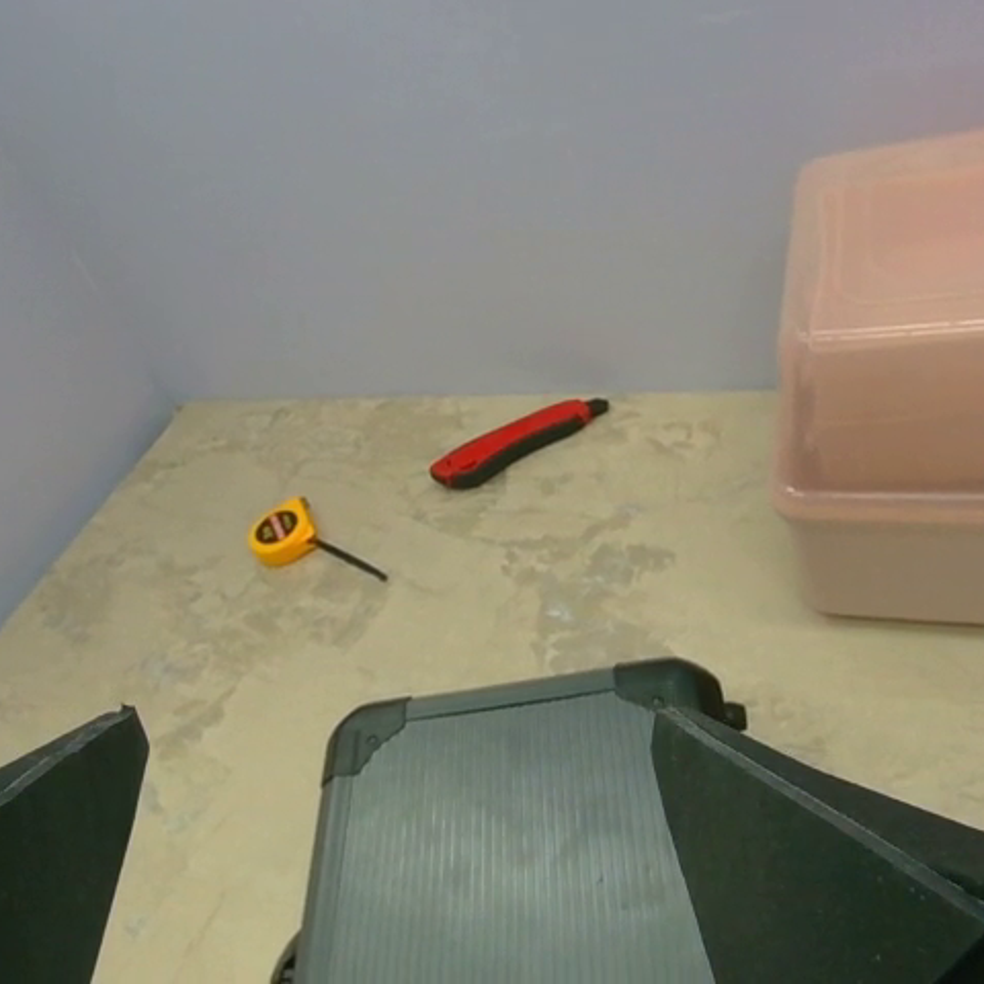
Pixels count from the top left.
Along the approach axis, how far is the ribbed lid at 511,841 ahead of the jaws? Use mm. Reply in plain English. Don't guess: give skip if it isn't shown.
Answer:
Estimated 112 mm.
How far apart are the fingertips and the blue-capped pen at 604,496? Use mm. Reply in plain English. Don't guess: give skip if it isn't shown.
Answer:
skip
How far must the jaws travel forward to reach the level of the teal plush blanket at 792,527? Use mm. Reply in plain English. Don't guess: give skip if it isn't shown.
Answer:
skip
